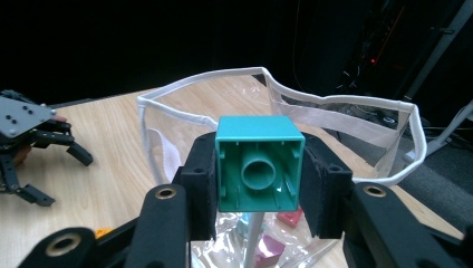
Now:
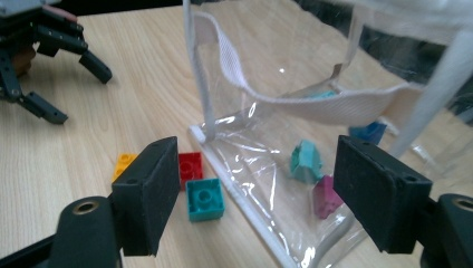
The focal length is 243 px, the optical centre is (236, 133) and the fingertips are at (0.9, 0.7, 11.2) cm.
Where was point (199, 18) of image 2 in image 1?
[151, 130]
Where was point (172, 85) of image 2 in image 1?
[143, 162]
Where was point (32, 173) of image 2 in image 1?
[23, 252]
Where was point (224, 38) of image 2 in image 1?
[167, 145]
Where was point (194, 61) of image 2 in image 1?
[150, 159]
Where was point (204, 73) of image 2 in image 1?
[157, 167]
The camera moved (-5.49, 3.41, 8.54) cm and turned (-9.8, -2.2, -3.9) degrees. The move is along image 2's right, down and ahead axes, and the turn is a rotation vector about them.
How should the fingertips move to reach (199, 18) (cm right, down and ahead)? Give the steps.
In image 1: (151, 130)
Lens distortion: small
Without the rotation = (151, 130) rotated by (9.8, 2.2, 3.9) degrees = (162, 83)
Disparity in y = 83 − 18 = 65 px
Pixels from centre = 83 − 133 = -50 px
Depth = (focal length × move down − pixels from centre × move ahead) ÷ disparity = (243 × 3.41 − (-50) × 8.54) ÷ 65 = (828.63 − (-427)) ÷ 65 = 1255.63 ÷ 65 = 19.3 cm
Right of the camera = (x − centre x) × depth ÷ focal length = (199 − 236) × 19.3 ÷ 243 = -2.9 cm
Down from the camera = (y − centre y) × depth ÷ focal length = (18 − 133) × 19.3 ÷ 243 = -9.1 cm
Offset = (right, down, depth) − fingertips = (-2.9, -9.1, 19.3) − (0.9, 0.7, 11.2) = (-3.8, -9.8, 8.1) cm
Between the fingers? no
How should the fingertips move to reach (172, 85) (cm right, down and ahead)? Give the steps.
In image 1: (143, 162)
Lens distortion: small
Without the rotation = (143, 162) rotated by (9.8, 2.2, 3.9) degrees = (154, 114)
Disparity in y = 114 − 85 = 29 px
Pixels from centre = 114 − 133 = -19 px
Depth = (focal length × move down − pixels from centre × move ahead) ÷ disparity = (243 × 3.41 − (-19) × 8.54) ÷ 29 = (828.63 − (-162.26)) ÷ 29 = 990.89 ÷ 29 = 34.2 cm
Right of the camera = (x − centre x) × depth ÷ focal length = (172 − 236) × 34.2 ÷ 243 = -9.0 cm
Down from the camera = (y − centre y) × depth ÷ focal length = (85 − 133) × 34.2 ÷ 243 = -6.8 cm
Offset = (right, down, depth) − fingertips = (-9.0, -6.8, 34.2) − (0.9, 0.7, 11.2) = (-9.9, -7.5, 23.0) cm
Between the fingers? no
